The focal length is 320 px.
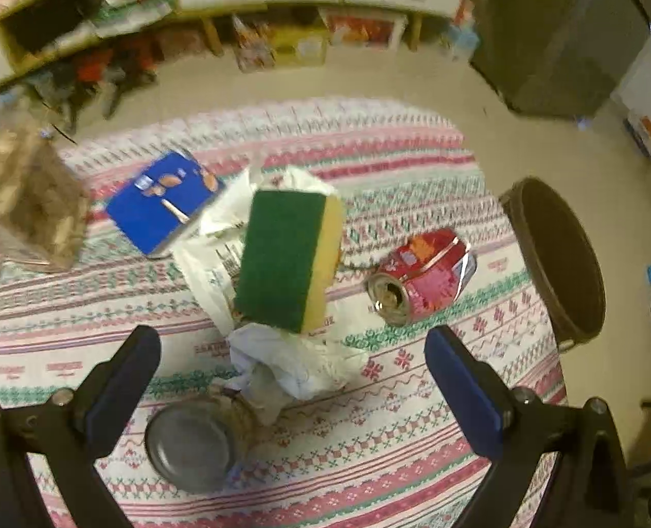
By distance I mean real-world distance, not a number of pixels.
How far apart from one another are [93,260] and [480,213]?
0.388m

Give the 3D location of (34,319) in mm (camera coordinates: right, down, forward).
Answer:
(-249, 55, 185)

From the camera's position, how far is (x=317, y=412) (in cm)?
21.5

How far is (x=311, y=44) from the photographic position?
0.768 metres

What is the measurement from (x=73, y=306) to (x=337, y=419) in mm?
230

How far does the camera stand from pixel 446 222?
0.973ft

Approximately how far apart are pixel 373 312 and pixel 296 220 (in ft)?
0.352

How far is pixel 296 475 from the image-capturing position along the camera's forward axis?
0.195 metres

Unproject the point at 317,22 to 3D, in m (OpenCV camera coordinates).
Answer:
(-0.003, -0.752, 0.781)

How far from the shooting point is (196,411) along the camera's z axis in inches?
5.15

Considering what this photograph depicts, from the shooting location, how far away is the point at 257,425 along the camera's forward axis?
8.00 inches

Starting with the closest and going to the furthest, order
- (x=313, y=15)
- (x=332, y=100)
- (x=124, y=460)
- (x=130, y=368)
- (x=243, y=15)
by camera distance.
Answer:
(x=130, y=368), (x=124, y=460), (x=332, y=100), (x=243, y=15), (x=313, y=15)

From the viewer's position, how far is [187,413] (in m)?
0.130

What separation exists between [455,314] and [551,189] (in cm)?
32.5

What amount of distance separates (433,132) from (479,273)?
0.183 meters

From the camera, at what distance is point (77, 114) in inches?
24.56

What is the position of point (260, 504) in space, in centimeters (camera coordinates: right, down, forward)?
(-4.1, 17.8, 17.9)

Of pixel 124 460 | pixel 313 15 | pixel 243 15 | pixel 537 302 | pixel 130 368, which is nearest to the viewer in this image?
pixel 130 368

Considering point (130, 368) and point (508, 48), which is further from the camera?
point (508, 48)

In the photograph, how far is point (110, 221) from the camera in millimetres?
231

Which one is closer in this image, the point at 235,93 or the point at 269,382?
the point at 269,382

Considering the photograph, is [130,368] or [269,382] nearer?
[130,368]

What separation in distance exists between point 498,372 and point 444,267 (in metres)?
0.119
